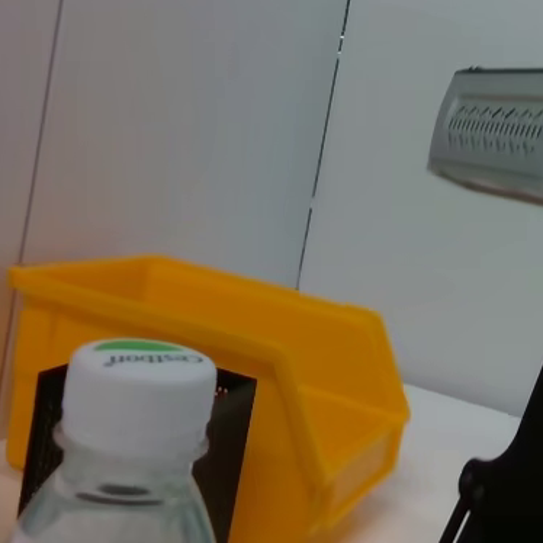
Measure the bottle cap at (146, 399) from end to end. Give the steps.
Real span: about 3.1 cm
Edges: (66, 387), (211, 410)
Apparent span = sqrt((211 - 66)^2 + (410 - 387)^2) = 147 px
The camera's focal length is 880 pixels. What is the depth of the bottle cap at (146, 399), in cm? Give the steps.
Depth = focal length * real span / apparent span = 880 * 3.1 / 147 = 18.6 cm
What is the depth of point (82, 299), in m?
0.513
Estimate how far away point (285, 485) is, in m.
0.467
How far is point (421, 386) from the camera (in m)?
0.919
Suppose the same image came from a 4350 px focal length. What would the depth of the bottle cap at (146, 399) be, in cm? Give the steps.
Depth = focal length * real span / apparent span = 4350 * 3.1 / 147 = 91.7 cm
